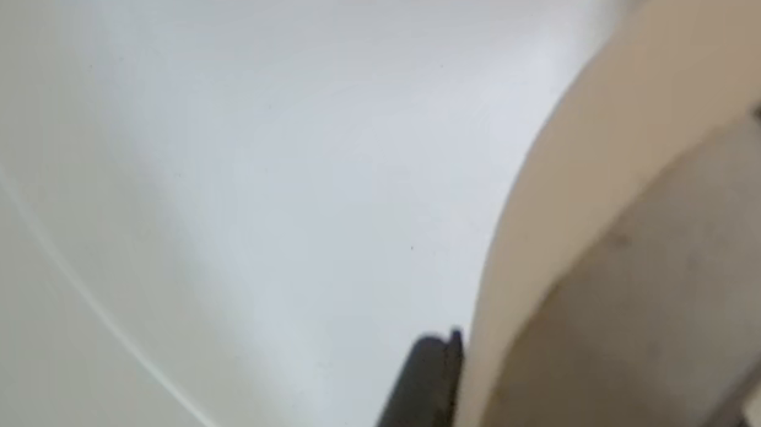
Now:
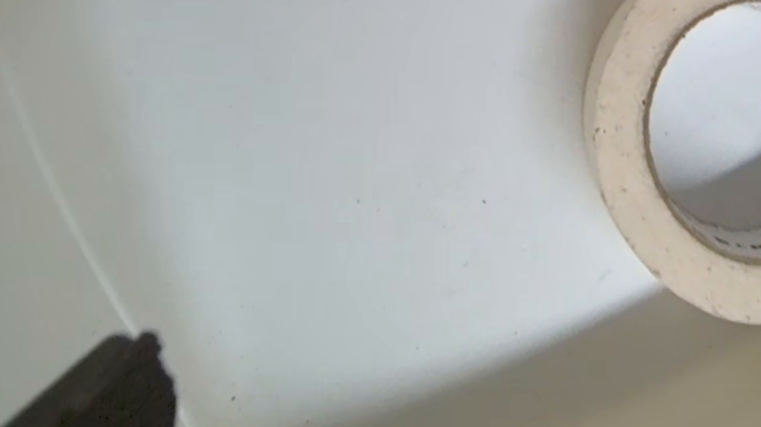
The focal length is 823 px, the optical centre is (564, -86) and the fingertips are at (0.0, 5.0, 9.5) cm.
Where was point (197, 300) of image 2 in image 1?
[272, 363]
